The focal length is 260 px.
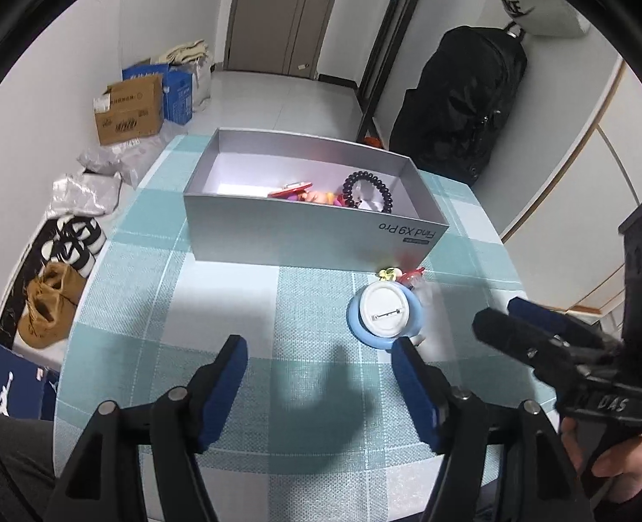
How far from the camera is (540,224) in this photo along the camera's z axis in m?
0.405

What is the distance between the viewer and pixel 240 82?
64.61 inches

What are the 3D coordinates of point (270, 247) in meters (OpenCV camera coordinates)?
(-0.035, -0.009, 0.178)

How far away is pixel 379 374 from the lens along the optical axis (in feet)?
0.524

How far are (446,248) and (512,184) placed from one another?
0.323 m

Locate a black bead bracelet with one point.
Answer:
[367,188]

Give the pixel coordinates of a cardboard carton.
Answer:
[128, 110]

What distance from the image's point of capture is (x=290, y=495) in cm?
10.1

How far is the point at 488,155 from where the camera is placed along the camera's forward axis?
442 mm

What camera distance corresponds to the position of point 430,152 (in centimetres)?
48.9

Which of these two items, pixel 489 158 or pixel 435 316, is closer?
pixel 435 316

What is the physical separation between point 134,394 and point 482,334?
201 mm

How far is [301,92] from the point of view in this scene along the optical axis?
5.492ft

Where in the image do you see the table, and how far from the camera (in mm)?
[275,309], 174 mm

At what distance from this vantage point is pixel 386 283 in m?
0.191

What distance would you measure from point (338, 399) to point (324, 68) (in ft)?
8.362

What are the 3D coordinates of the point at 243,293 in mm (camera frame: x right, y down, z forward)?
(-54, 22, 176)

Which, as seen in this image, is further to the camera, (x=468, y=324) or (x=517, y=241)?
(x=517, y=241)

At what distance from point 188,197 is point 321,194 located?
112mm

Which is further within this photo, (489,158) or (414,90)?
(414,90)

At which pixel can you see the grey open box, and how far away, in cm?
[310,229], 16.8 cm
